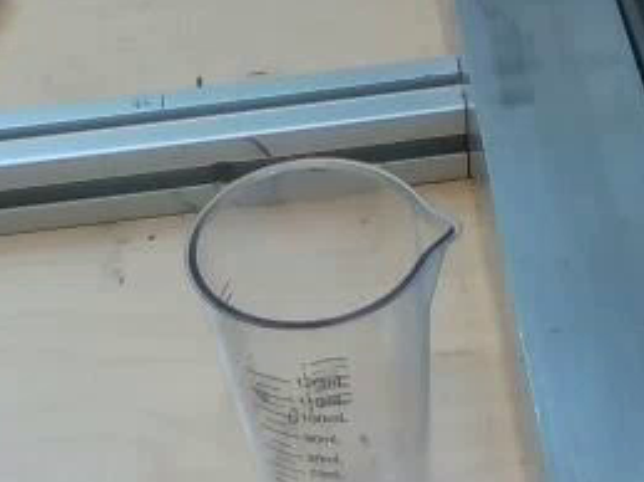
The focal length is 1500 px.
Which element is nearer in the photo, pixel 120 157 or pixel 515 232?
pixel 515 232

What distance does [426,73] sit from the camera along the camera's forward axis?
1.715 feet

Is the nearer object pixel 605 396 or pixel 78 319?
pixel 605 396

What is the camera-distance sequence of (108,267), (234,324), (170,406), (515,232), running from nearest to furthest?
(234,324) < (515,232) < (170,406) < (108,267)

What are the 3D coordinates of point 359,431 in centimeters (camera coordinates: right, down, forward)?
(0.9, 4.4, 34.3)

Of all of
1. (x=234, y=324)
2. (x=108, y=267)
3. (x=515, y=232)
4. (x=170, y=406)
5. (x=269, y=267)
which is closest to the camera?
(x=234, y=324)

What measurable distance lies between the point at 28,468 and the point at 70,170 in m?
0.116

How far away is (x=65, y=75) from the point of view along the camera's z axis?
23.25 inches

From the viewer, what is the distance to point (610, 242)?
0.409 metres

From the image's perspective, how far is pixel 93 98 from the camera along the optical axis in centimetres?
57.9

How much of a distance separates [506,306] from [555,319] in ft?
0.094

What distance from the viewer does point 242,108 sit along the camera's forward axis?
1.737 feet

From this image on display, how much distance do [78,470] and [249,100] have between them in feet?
0.497

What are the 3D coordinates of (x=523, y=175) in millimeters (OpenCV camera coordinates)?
(58, -19, 434)

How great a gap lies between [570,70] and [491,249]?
0.208 feet

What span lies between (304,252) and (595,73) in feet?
0.468

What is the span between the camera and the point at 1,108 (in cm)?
57.9

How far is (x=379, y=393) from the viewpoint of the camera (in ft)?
1.107

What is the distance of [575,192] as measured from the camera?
0.426m

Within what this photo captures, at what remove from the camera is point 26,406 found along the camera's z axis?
1.527 ft

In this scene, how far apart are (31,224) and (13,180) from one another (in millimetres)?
17

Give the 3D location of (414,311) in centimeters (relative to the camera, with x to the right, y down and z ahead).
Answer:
(2.0, 1.5, 32.7)
